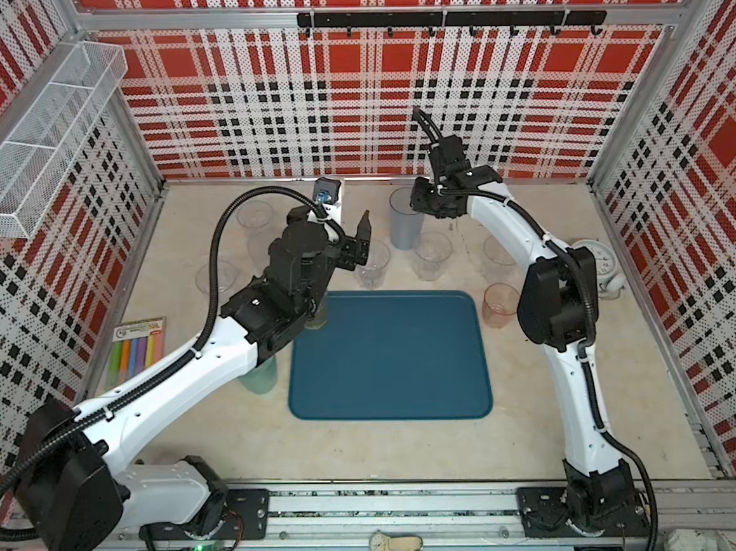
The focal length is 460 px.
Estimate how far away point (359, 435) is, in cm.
83.6
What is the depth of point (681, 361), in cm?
96.0
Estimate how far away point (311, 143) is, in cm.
120.5
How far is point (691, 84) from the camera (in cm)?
92.7
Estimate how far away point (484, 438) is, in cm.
83.1
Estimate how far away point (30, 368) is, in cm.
80.2
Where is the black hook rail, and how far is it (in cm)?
(552, 19), 90.3 cm
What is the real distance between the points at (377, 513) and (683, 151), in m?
0.91
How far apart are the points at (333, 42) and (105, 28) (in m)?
0.46
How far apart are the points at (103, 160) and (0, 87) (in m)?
0.31
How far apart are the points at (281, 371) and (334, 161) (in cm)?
59.1
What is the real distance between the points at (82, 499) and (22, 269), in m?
0.55
